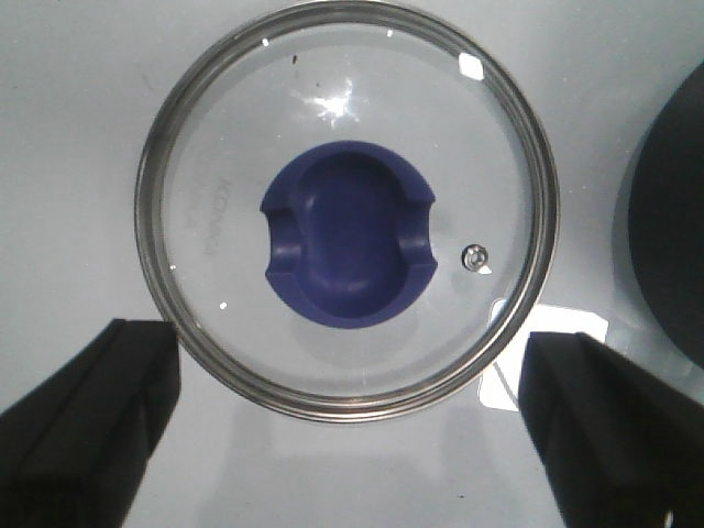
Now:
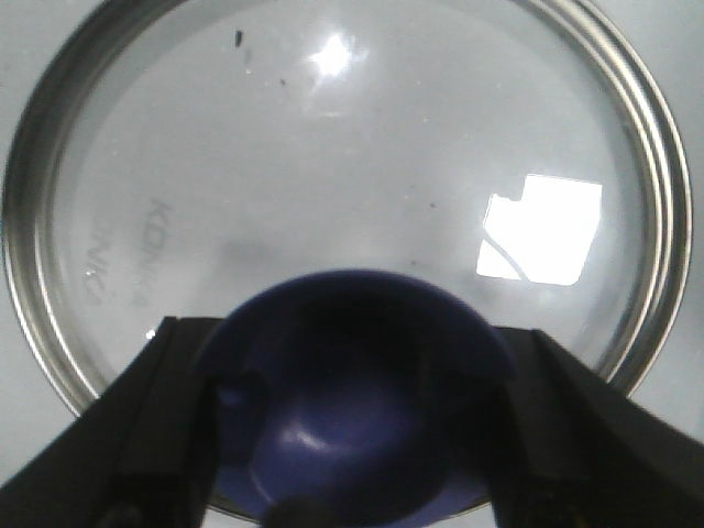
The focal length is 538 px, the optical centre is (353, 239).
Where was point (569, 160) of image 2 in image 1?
[477, 141]
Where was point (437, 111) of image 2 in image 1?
[395, 110]
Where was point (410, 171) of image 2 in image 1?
hidden
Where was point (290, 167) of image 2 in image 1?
[307, 144]
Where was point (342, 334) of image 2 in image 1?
[336, 196]
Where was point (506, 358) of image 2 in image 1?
[422, 187]
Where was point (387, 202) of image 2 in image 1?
hidden
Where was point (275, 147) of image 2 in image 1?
[298, 131]
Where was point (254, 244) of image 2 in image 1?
hidden
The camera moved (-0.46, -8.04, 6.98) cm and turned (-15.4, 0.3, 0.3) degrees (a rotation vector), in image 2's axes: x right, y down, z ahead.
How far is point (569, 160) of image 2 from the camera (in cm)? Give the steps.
Same point in image 1: (477, 141)
Lens distortion: small
Corrected for the turn = (477, 141) rotated by (15.4, -0.3, -0.3) degrees = (484, -21)
Shift in y = -21 - 160 = -181 px
Pixels from centre = -21 - 239 = -260 px
Depth = (focal length · move down - pixels from centre · move ahead) / shift = (538 · (-8.04) - (-260) · 6.98) / (-181) = (-4325.52 - (-1814.8)) / (-181) = -2510.72 / (-181) = 13.9 cm
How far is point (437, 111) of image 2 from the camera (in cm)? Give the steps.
Same point in image 1: (395, 110)
Lens distortion: small
Corrected for the turn = (395, 110) rotated by (15.4, -0.3, -0.3) degrees = (395, -58)
Shift in y = -58 - 111 = -169 px
Pixels from centre = -58 - 239 = -297 px
Depth = (focal length · move down - pixels from centre · move ahead) / shift = (538 · (-8.04) - (-297) · 6.98) / (-169) = (-4325.52 - (-2073.06)) / (-169) = -2252.46 / (-169) = 13.3 cm
